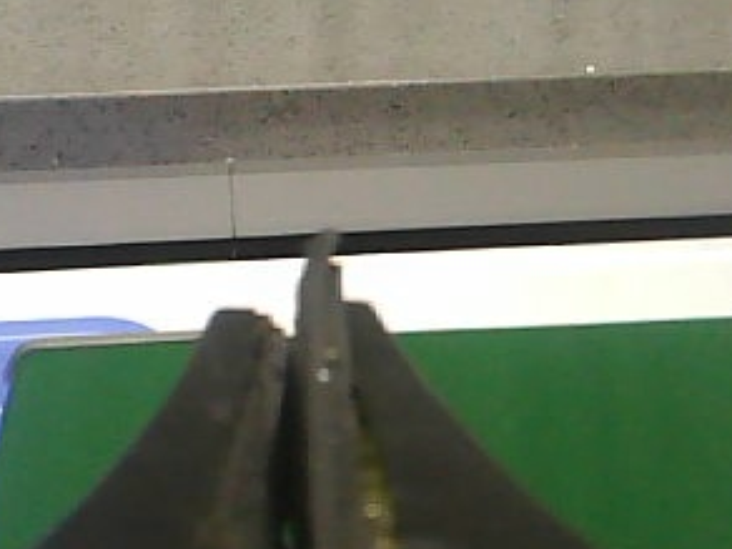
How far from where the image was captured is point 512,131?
0.602 m

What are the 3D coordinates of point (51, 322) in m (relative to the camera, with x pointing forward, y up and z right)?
(0.518, -0.020, -0.132)

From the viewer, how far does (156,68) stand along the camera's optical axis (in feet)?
1.960

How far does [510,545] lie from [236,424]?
25 millimetres

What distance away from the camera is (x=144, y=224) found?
61.8 centimetres

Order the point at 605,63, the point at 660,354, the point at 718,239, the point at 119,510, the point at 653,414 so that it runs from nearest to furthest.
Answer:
the point at 119,510 < the point at 653,414 < the point at 660,354 < the point at 605,63 < the point at 718,239

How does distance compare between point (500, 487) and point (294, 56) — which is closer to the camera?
point (500, 487)

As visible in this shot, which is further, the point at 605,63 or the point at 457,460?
the point at 605,63

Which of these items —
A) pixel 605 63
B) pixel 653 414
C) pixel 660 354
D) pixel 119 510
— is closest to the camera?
pixel 119 510

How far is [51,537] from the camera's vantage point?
0.258ft

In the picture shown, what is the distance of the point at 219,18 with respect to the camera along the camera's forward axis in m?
0.663

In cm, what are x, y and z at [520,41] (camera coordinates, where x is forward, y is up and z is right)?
(63.4, 12.0, 8.0)

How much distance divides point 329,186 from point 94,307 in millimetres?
129

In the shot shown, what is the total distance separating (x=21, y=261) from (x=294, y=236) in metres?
0.140

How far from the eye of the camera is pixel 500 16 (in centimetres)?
66.9

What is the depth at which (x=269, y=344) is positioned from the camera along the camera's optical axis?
111mm

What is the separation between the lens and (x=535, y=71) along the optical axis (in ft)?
1.951

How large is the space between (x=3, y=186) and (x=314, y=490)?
539mm

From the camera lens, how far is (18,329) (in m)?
0.515

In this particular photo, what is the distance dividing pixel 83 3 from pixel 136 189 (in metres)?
0.145

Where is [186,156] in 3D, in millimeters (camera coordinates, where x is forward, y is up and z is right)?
(592, 57, -87)

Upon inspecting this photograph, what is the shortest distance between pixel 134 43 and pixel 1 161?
97 millimetres

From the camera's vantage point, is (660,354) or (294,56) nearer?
(660,354)
